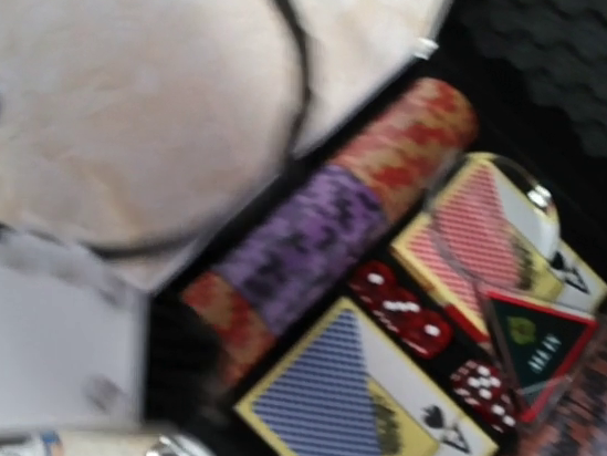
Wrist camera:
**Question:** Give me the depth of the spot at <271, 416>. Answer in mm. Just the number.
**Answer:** 210

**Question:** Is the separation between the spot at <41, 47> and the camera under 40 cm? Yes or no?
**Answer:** yes

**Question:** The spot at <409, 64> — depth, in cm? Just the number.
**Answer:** 27

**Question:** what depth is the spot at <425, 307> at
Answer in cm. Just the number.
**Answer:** 24

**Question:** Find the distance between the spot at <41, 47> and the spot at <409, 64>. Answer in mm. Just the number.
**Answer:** 191

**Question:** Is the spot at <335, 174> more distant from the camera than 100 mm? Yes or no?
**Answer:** yes

